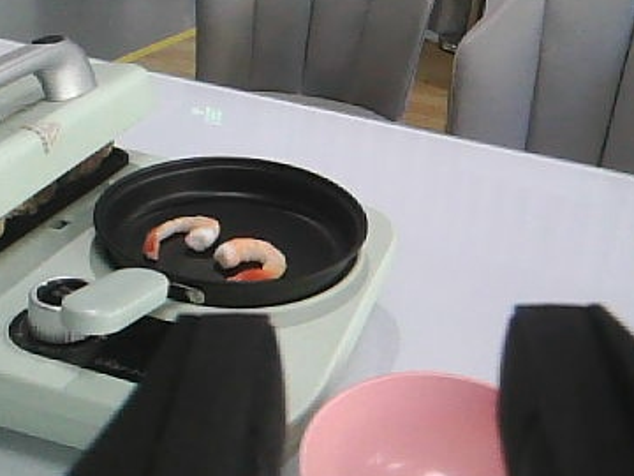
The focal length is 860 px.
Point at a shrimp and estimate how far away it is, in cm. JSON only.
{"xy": [242, 249], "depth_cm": 51.7}
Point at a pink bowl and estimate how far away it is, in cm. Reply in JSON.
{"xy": [402, 473], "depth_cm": 40.6}
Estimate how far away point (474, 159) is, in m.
0.869
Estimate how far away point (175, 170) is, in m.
0.582
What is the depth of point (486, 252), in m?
0.689
